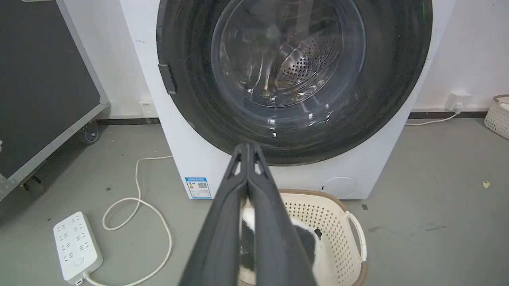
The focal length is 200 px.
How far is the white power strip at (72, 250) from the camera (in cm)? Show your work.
Physical size ≈ 11.2 cm
Edges: (58, 256), (96, 241)
Size in pixels = √((96 - 58)² + (256 - 241)²) = 41 px
Distance = focal length × physical size / size in pixels = 200 × 11.2 / 41 = 54.6 cm
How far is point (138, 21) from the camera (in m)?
0.353
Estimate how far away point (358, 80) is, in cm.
39.8
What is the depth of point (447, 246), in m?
0.530
